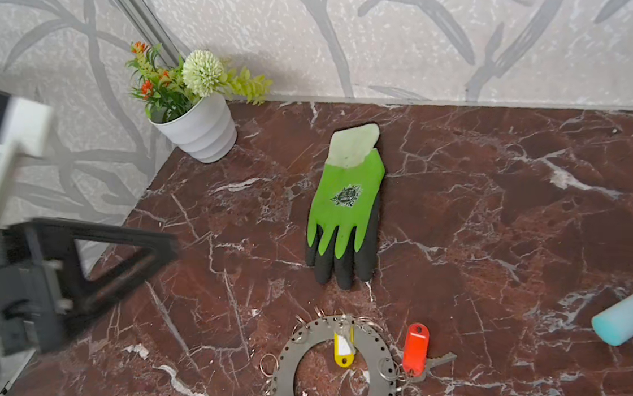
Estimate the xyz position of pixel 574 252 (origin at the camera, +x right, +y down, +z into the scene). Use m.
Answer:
(0.259, 0.053, 0.394)

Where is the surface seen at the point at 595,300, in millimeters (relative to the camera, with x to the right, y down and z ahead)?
(260, 90, 364)

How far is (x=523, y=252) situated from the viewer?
412 mm

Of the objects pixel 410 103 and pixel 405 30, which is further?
pixel 410 103

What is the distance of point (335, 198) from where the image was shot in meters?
0.531

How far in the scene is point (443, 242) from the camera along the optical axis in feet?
1.483

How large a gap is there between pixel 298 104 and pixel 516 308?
47.5 cm

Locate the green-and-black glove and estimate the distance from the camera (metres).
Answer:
(346, 207), 0.508 metres

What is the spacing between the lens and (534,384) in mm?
343

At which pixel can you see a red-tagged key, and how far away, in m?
[416,349], 0.385 m

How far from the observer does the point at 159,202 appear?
0.705 metres

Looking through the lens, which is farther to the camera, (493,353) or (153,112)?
(153,112)

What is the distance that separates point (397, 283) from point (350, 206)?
4.54 inches

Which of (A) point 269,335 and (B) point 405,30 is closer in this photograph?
(A) point 269,335

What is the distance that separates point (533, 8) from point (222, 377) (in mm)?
545

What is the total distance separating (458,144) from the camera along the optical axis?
524 millimetres

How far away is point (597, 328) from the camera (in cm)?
33.3

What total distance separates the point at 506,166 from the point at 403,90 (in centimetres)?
21.5

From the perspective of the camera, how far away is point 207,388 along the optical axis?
0.455 m
